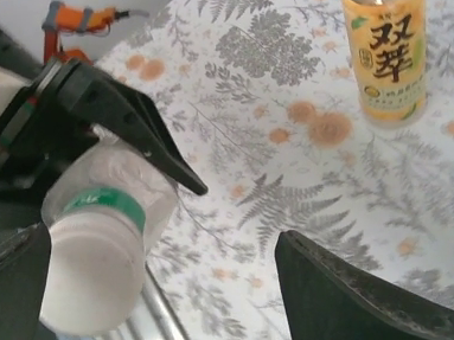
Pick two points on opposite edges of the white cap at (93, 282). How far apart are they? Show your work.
Physical span ≈ 4.4 cm
Endpoints: (88, 335), (100, 212)
Span in pixels = √((100 - 88)² + (335 - 212)²) = 124 px
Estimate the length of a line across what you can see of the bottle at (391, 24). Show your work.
Physical span ≈ 6.1 cm
Endpoints: (346, 24), (424, 24)
Span in pixels = 424 - 346 = 78 px
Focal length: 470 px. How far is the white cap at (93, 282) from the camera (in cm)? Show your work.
Distance = focal length · physical span / span in pixels = 470 · 4.4 / 124 = 16.7 cm
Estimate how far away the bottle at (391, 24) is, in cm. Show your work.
Distance = focal length · physical span / span in pixels = 470 · 6.1 / 78 = 36.8 cm
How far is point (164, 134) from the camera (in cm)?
29.4
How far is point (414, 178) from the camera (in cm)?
45.1
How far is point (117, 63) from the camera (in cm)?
72.8
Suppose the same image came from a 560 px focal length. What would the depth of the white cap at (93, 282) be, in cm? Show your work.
Distance = focal length · physical span / span in pixels = 560 · 4.4 / 124 = 19.9 cm
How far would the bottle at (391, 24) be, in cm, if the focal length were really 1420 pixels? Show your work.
Distance = focal length · physical span / span in pixels = 1420 · 6.1 / 78 = 111.1 cm
